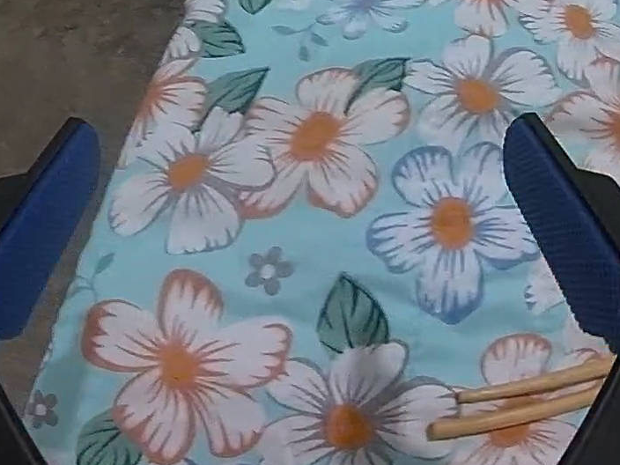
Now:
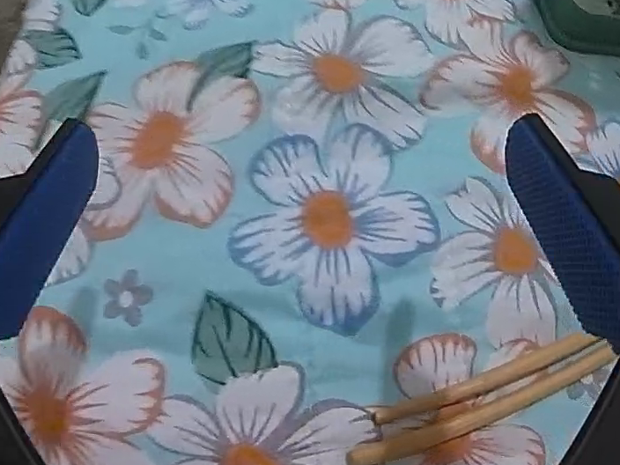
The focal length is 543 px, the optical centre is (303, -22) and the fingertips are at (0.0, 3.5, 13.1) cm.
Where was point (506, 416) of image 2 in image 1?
[562, 414]
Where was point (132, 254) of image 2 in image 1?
[278, 234]
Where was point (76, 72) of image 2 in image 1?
[240, 65]
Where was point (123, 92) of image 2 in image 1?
[286, 90]
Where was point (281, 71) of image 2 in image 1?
[429, 88]
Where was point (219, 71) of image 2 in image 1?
[376, 82]
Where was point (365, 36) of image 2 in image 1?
[504, 65]
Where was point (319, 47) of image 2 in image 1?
[464, 70]
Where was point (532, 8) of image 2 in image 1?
out of view
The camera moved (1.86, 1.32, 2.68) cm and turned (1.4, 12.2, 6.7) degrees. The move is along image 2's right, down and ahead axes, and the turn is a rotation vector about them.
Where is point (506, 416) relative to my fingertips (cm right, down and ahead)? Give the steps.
Same point in image 1: (562, 414)
Lens distortion: too large to triangulate
Estimated depth ≈ 11.8 cm
Right of the camera ≈ 6.3 cm
Down from the camera ≈ 13.6 cm
Offset = (right, down, depth) - fingertips = (6.3, 13.6, 11.8) - (0.0, 3.5, 13.1) = (6.3, 10.1, -1.3) cm
Would closing now pinch that exact spot? no
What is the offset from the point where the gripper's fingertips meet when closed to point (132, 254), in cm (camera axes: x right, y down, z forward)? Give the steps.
Same point in image 1: (278, 234)
Lens distortion: too large to triangulate
Estimated depth ≈ 15.3 cm
Right of the camera ≈ -5.5 cm
Down from the camera ≈ 8.9 cm
Offset = (right, down, depth) - fingertips = (-5.5, 8.9, 15.3) - (0.0, 3.5, 13.1) = (-5.5, 5.4, 2.2) cm
Would closing now pinch that exact spot? no
